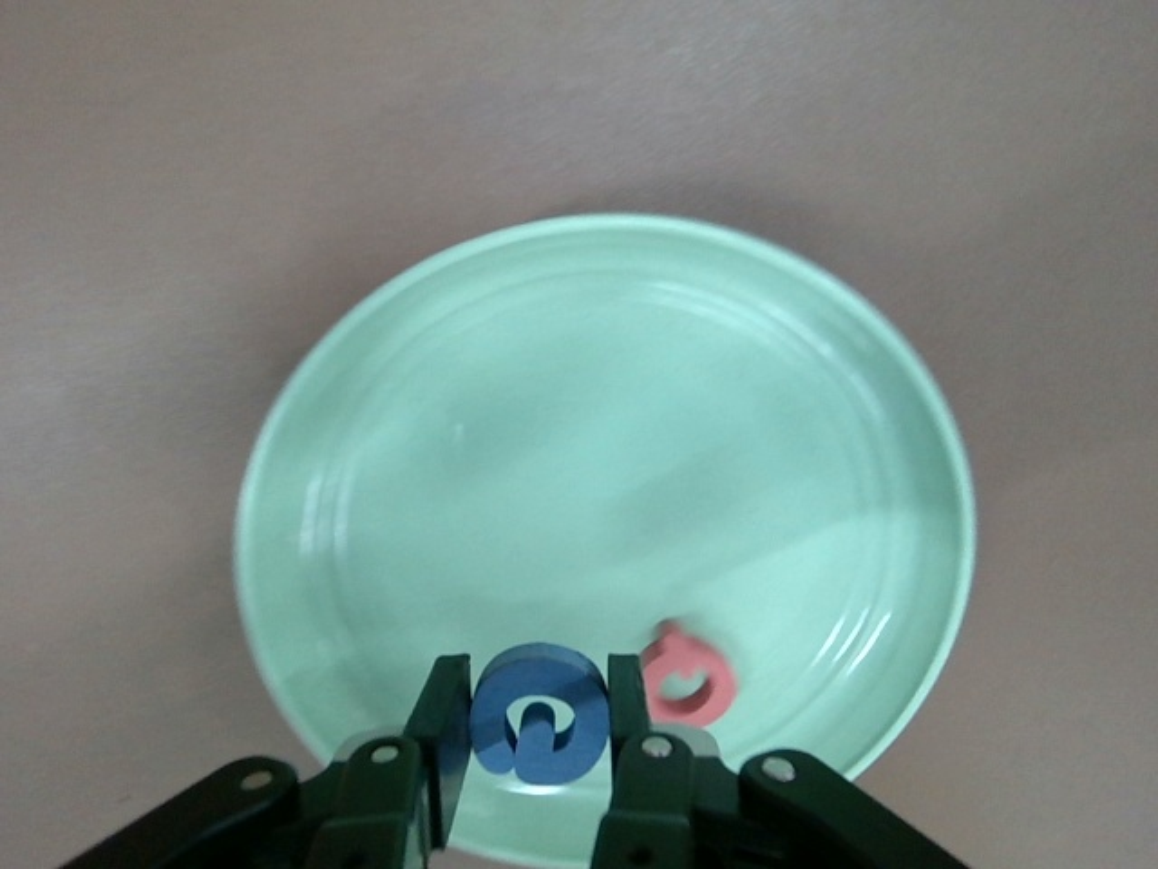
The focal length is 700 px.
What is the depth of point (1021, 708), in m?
0.235
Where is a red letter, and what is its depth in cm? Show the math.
Pixel: (686, 676)
Edges: (642, 657), (728, 710)
Apparent size = √((728 - 642)² + (710 - 657)²) = 101 px
Physical size ≈ 3.3 cm
Depth = focal length × physical size / apparent size = 700 × 3.3 / 101 = 22.9 cm
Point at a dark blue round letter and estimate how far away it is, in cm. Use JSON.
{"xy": [536, 714], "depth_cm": 14.8}
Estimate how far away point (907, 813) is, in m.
0.249
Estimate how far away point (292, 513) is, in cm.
19.1
